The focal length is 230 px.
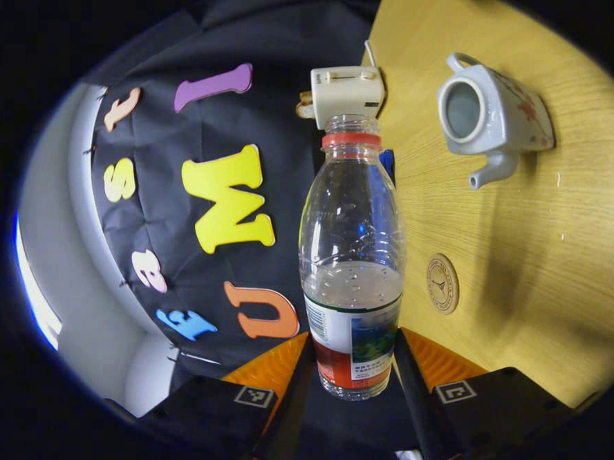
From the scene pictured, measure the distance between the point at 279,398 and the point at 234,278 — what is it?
0.74 meters

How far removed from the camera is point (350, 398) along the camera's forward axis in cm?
11.0

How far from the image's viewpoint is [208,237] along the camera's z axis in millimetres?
719

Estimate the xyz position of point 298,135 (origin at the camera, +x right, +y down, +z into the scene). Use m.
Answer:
(-0.038, -0.308, 0.578)

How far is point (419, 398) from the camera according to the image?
5.6 centimetres

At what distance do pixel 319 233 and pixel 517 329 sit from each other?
23.0 cm

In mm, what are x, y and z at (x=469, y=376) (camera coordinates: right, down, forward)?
(70, 79, 58)

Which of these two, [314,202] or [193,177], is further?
[193,177]

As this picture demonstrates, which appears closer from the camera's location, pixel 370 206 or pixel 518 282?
pixel 370 206

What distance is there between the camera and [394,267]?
0.10 meters

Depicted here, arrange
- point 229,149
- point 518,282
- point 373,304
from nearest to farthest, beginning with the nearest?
1. point 373,304
2. point 518,282
3. point 229,149

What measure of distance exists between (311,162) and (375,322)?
1.871 feet

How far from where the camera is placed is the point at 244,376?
0.09 m

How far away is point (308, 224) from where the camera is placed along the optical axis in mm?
106

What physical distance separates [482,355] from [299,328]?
656 mm

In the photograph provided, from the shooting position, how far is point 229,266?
0.75 m

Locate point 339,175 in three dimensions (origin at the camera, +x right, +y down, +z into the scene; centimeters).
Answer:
(1.5, -3.0, 10.1)

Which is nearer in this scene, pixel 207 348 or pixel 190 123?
pixel 190 123

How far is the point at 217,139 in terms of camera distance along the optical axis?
61.8cm

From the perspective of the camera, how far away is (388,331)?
0.10 metres

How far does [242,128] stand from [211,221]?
356mm

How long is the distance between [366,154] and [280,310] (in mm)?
742

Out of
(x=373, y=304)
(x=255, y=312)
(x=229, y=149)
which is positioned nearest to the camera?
(x=373, y=304)
